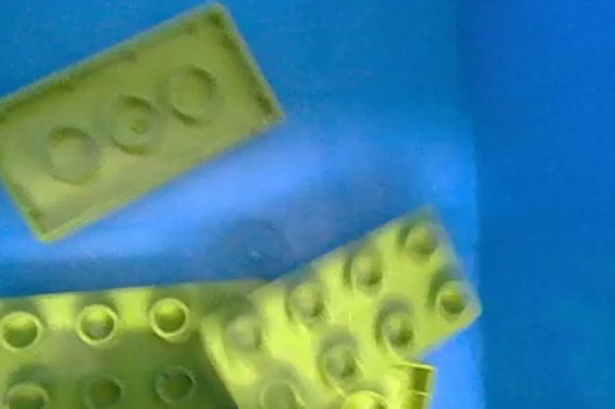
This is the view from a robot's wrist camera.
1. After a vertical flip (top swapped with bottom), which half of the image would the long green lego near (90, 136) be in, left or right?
left
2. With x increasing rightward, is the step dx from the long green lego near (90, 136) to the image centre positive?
yes
